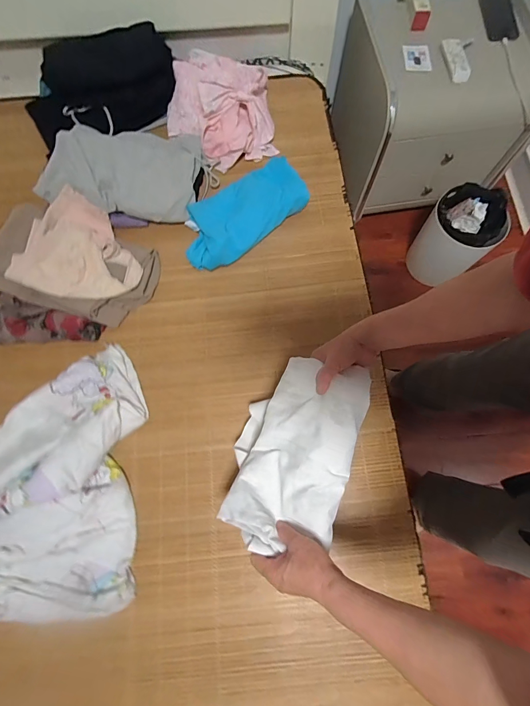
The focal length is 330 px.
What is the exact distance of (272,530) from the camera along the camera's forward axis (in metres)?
0.472

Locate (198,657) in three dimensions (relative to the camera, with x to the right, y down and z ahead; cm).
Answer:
(-11.2, 51.0, 56.0)

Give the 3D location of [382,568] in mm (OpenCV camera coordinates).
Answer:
(208, 381, 591)

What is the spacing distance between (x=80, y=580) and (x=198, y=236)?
2.311ft

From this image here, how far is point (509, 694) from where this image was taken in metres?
0.260

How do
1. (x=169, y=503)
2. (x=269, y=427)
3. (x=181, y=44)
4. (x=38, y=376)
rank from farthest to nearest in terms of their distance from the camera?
(x=181, y=44) > (x=38, y=376) > (x=169, y=503) > (x=269, y=427)

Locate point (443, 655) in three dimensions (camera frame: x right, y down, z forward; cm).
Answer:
(16.1, 27.1, 30.0)

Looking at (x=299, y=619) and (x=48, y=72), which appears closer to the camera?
(x=299, y=619)

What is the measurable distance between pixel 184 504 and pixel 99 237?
599 millimetres

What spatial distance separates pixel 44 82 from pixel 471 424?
145.1 centimetres

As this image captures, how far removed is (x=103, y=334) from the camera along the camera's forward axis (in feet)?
2.370

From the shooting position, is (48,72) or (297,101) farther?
(297,101)

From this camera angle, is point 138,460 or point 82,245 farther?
point 82,245

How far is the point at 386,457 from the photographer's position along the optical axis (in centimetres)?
64.9

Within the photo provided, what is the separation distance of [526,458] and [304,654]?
82.5 cm

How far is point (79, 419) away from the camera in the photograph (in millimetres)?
660

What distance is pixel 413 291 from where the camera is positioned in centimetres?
115.0

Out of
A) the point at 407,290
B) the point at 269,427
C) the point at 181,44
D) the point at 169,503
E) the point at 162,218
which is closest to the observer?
the point at 269,427

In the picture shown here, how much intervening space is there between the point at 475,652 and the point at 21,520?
2.195 feet

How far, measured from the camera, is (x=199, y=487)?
2.106 feet

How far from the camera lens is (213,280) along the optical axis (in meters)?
0.764

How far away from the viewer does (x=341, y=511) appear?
618 millimetres

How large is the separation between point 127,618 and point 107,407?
364 mm
